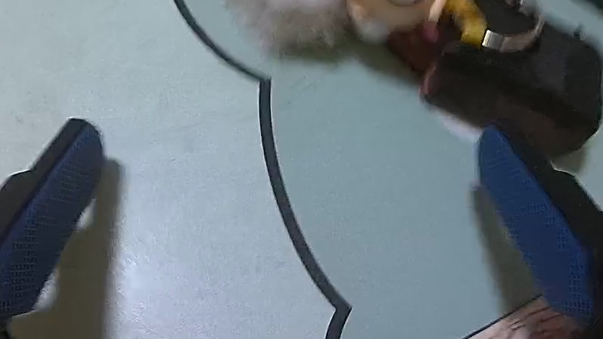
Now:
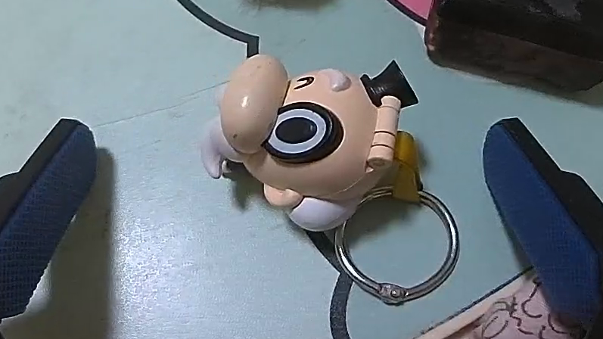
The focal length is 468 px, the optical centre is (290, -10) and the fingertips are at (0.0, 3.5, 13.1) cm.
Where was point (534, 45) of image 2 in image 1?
[521, 107]
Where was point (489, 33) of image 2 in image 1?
[482, 87]
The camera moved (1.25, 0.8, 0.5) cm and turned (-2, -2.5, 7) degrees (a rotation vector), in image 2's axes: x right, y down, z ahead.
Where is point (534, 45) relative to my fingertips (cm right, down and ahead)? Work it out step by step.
Match in image 1: (521, 107)
Lens distortion: too large to triangulate
Depth ≈ 11.2 cm
Right of the camera ≈ 6.5 cm
Down from the camera ≈ 1.5 cm
Offset = (right, down, depth) − fingertips = (6.5, 1.5, 11.2) − (0.0, 3.5, 13.1) = (6.5, -2.0, -1.9) cm
Between the fingers? no
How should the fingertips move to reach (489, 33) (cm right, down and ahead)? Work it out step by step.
Match in image 1: (482, 87)
Lens distortion: too large to triangulate
Depth ≈ 11.6 cm
Right of the camera ≈ 5.3 cm
Down from the camera ≈ 1.1 cm
Offset = (right, down, depth) − fingertips = (5.3, 1.1, 11.6) − (0.0, 3.5, 13.1) = (5.3, -2.4, -1.5) cm
Between the fingers? no
